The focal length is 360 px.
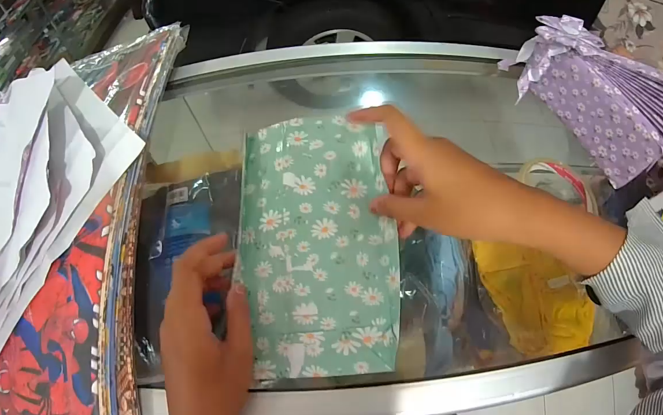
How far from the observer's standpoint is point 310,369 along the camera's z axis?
0.229m

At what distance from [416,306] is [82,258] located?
35.3 cm

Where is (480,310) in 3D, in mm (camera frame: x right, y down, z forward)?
(190, 126, 409)

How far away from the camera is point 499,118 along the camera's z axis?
1854mm

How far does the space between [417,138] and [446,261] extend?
9.97 inches

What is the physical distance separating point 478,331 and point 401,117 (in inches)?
11.85

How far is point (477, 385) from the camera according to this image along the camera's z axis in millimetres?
227

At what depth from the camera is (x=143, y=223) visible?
0.462m

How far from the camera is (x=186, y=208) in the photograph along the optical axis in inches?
18.40

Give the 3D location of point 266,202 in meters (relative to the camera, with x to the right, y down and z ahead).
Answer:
(-0.054, -0.005, 0.290)

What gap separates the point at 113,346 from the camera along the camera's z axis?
0.230m

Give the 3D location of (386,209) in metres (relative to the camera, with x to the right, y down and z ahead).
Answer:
(0.039, 0.001, 0.253)

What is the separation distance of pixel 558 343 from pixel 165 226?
1.805ft

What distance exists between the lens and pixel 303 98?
60.67 inches

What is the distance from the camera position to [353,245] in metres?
0.262

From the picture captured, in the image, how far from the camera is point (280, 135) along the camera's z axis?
1.006ft

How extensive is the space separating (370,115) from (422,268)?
0.239 meters

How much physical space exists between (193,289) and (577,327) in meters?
0.457
